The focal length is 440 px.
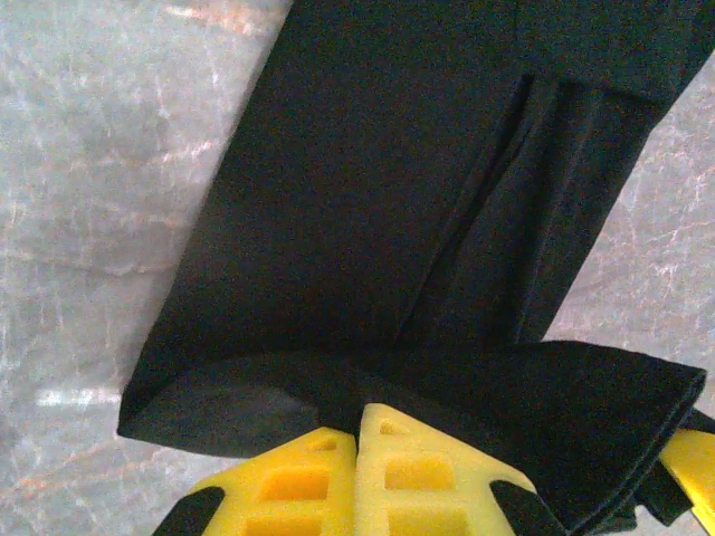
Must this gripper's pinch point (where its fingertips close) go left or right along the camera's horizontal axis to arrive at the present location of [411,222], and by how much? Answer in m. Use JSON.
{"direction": "right", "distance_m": 0.030}

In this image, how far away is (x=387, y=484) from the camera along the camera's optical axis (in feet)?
0.22

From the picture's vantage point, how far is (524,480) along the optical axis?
63 mm

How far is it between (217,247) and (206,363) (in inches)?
2.14

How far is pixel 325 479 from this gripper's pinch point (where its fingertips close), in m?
0.02

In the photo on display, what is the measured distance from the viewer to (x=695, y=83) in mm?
310

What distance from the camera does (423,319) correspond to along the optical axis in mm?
244

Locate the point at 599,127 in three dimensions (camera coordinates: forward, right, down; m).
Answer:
(0.264, 0.150, -0.086)

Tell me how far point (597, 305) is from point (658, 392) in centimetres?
21.8

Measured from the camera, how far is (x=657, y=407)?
129 millimetres

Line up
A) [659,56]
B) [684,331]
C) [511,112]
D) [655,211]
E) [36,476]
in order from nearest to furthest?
[36,476] → [511,112] → [659,56] → [655,211] → [684,331]

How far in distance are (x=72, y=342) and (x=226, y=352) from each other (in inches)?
2.44

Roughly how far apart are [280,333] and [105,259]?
0.08m

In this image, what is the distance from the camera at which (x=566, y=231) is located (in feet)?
0.91

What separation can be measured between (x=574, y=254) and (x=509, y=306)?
67 millimetres

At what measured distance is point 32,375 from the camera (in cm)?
17.3

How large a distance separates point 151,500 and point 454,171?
0.22m

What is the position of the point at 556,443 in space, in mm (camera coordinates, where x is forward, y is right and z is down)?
(134, 63, 54)

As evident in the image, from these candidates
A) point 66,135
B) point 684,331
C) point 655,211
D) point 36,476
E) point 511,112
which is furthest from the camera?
point 684,331

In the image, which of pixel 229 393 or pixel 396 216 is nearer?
pixel 229 393

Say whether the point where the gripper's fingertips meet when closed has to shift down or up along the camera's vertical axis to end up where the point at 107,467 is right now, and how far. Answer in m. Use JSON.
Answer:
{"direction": "down", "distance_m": 0.055}

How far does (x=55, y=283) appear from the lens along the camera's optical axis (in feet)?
0.55

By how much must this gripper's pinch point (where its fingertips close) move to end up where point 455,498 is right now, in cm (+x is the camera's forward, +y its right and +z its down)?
(-3.3, 1.3, -0.3)

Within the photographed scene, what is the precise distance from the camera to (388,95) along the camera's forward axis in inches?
8.03

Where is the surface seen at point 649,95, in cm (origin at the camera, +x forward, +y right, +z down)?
(26.5, 18.1, -10.6)

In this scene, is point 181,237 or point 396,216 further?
point 396,216

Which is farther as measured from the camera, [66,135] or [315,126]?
[315,126]
